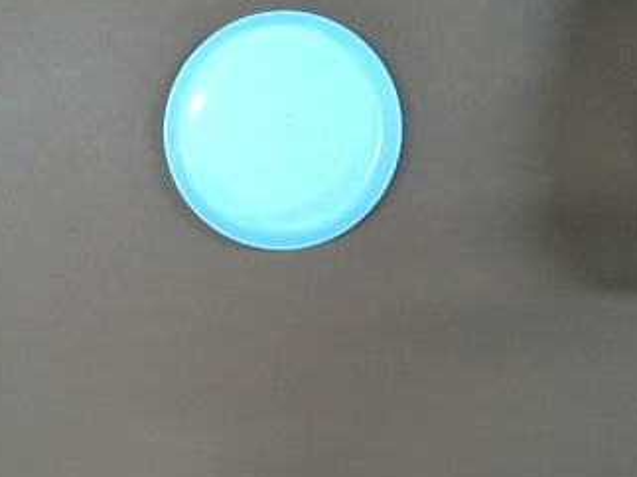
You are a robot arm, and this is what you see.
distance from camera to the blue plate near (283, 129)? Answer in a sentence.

In camera coordinates, the blue plate near (283, 129) has a depth of 60.8 centimeters.

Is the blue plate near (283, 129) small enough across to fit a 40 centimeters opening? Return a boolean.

True

